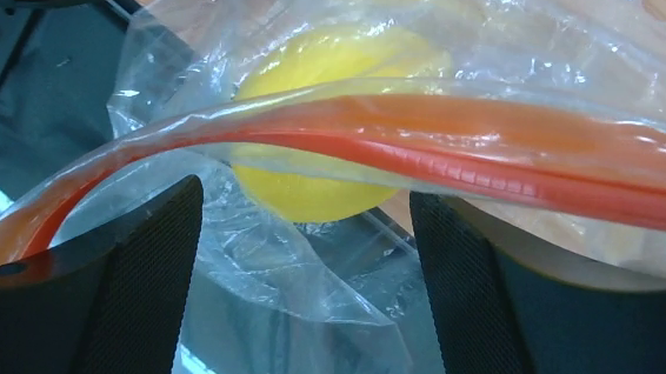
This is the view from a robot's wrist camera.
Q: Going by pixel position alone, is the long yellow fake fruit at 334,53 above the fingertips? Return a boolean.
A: true
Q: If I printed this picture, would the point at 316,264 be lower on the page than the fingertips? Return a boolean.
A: true
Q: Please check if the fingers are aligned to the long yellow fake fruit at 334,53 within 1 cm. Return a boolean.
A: false
